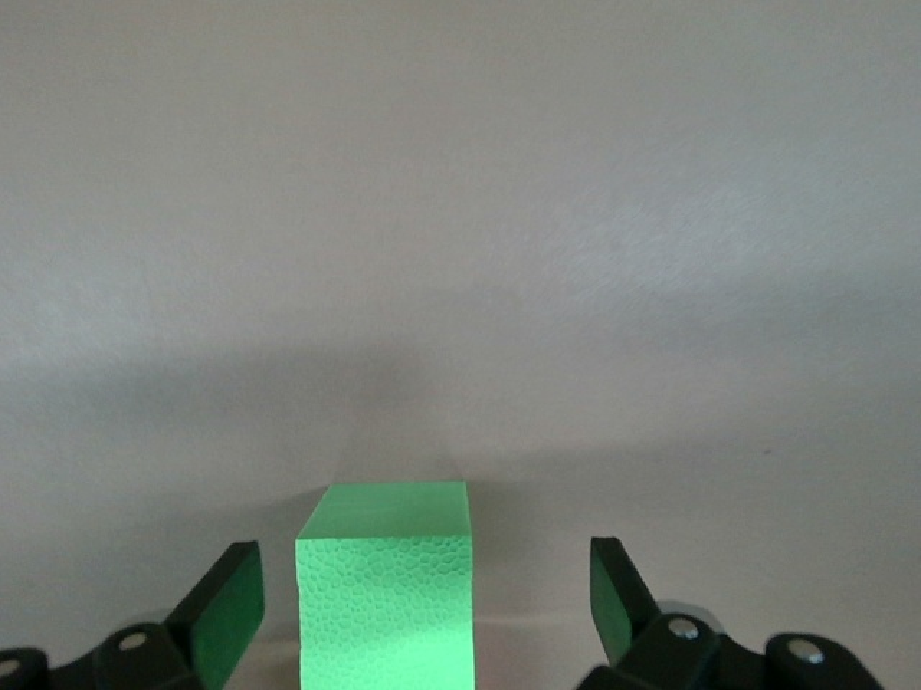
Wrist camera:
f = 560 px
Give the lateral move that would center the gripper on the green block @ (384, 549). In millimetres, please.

left by 15mm

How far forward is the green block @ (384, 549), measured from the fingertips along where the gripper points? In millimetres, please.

about 19mm

